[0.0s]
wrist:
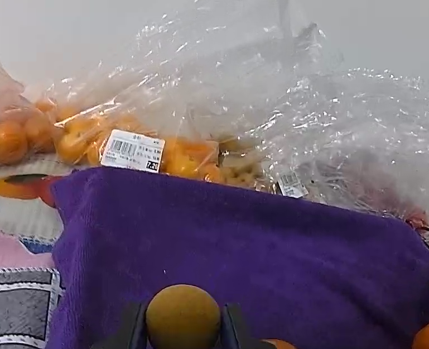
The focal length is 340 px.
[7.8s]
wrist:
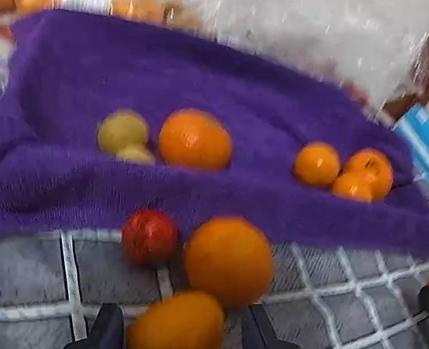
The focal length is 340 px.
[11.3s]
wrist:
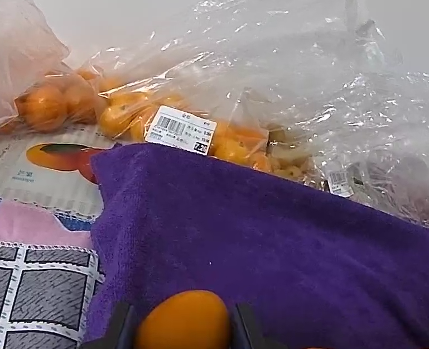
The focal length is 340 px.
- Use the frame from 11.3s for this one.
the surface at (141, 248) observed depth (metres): 0.163
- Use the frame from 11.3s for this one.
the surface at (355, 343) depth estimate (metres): 0.193
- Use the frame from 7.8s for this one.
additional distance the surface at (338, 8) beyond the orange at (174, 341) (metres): 0.244
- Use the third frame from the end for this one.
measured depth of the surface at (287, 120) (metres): 0.347
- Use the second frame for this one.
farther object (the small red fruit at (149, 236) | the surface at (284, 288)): surface at (284, 288)
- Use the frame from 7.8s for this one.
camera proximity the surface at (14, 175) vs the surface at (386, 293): surface at (14, 175)
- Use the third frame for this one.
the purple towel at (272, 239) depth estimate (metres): 0.251
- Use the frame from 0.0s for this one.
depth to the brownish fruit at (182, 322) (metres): 0.099
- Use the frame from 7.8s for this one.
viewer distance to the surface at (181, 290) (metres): 0.144
